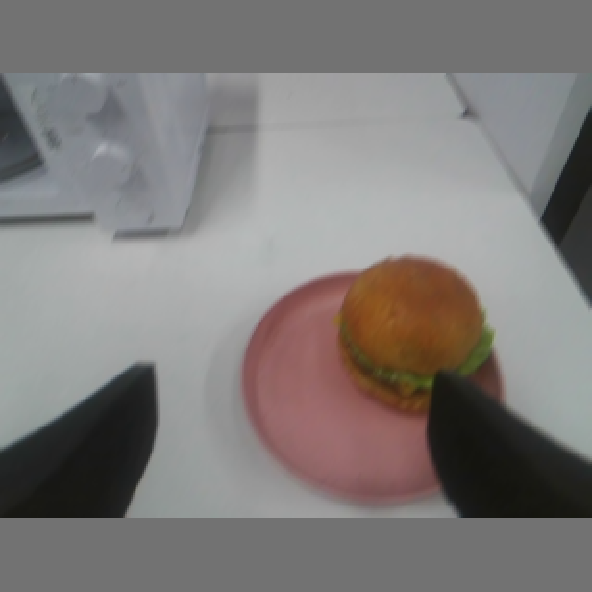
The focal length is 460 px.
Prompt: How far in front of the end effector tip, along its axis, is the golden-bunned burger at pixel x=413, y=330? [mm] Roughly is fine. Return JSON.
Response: {"estimate_mm": 172}

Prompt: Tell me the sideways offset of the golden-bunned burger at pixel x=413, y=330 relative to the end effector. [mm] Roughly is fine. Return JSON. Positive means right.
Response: {"right_mm": 75}

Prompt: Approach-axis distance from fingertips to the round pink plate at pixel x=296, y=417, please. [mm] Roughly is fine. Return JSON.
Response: {"estimate_mm": 198}

